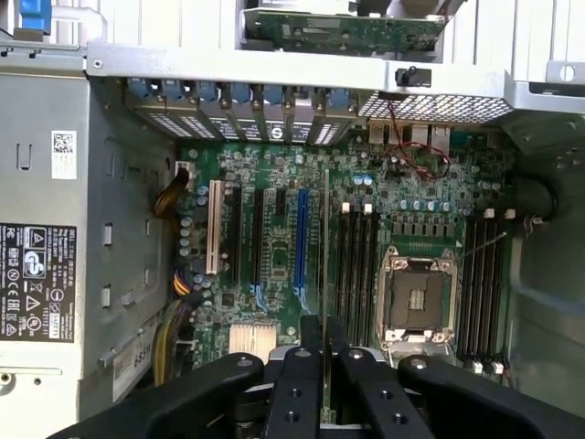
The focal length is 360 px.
camera to the motherboard located at x=275, y=274 distance pls
Reply in plain English. Approximately 34.3 centimeters.
which is deeper pixel x=378, y=28 or pixel x=370, y=271
Reply in plain English. The more distant is pixel x=370, y=271.
How far away does pixel x=119, y=40 sit from the point where this was shot? Reply in plain English. Depth: 35.0 centimeters.
Which one is less deep in the scene, pixel x=245, y=216 or pixel x=191, y=394? Reply in plain English. Pixel x=191, y=394 is the nearer one.
I'd like the distance from the camera to pixel x=361, y=282. Reply in plain English. Estimated at 34.6 centimeters.
